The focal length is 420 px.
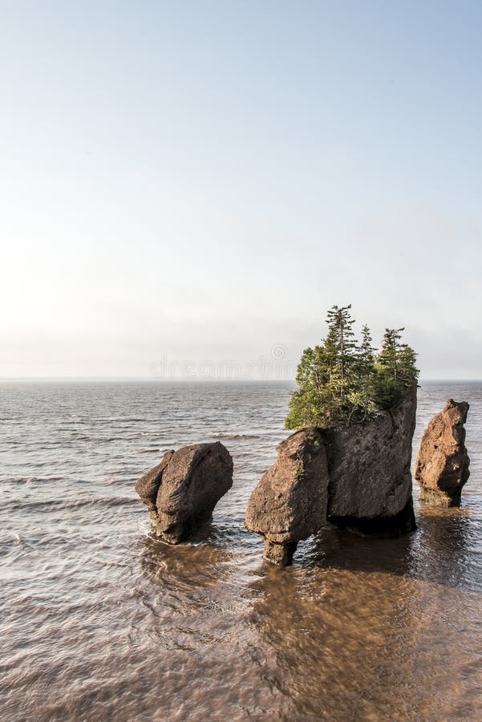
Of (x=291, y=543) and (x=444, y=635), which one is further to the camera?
(x=291, y=543)

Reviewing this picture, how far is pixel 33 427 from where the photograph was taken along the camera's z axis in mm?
79000

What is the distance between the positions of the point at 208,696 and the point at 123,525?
55.3 feet

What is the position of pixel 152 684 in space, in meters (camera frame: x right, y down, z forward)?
(-3.12, 11.43, 14.76)

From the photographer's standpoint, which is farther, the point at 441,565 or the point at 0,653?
the point at 441,565

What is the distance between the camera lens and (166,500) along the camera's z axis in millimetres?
25797

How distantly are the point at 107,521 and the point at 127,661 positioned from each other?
1527cm

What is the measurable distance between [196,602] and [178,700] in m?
5.36

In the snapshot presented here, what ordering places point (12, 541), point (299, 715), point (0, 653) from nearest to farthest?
point (299, 715), point (0, 653), point (12, 541)

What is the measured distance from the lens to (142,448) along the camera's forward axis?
55406 mm

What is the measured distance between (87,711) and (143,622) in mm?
4559

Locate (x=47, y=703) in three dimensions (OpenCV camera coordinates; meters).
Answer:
(-6.51, 11.55, 14.07)

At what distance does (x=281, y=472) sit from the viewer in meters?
22.7

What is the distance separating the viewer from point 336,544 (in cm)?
2525

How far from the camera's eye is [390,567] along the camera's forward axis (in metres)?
22.2

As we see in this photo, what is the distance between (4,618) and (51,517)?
1238 cm

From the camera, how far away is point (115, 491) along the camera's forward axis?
37.0m

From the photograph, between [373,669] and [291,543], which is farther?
[291,543]

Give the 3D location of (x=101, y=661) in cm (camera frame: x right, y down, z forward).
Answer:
(-533, 1147, 1595)

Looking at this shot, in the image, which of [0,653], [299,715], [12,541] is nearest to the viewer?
[299,715]

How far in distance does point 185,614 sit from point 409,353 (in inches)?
871

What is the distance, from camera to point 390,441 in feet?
84.4

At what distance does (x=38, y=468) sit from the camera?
4541cm
